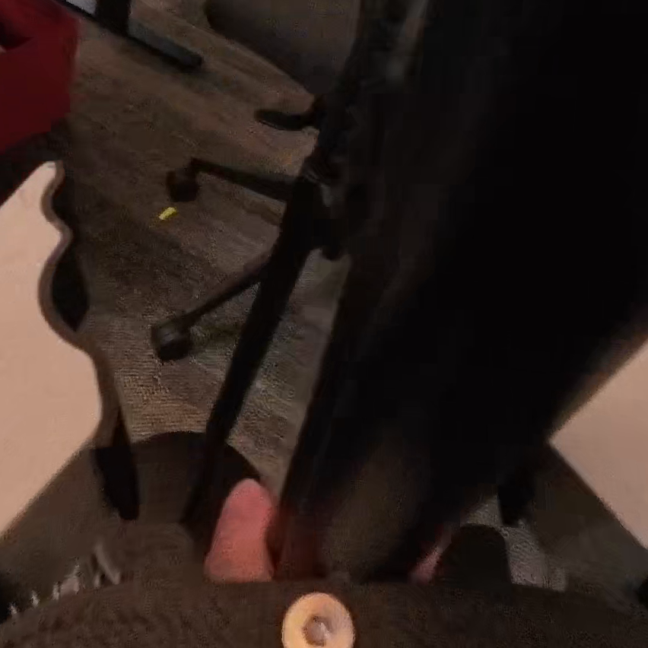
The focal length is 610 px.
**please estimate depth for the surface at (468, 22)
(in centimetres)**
Around 4.2 centimetres.

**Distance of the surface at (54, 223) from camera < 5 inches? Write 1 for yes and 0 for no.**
1

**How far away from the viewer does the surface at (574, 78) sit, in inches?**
Around 1.5 inches.

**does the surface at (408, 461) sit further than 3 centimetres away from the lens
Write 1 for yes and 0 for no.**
1

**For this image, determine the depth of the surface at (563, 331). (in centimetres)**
Around 5.3 centimetres.

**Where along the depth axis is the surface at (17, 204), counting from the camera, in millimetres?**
Around 106 millimetres.

